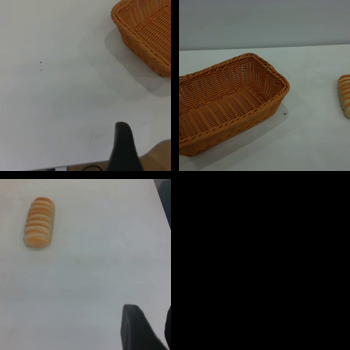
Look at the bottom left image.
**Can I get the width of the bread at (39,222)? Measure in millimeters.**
64 millimeters

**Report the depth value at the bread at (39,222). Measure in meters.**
0.500 meters

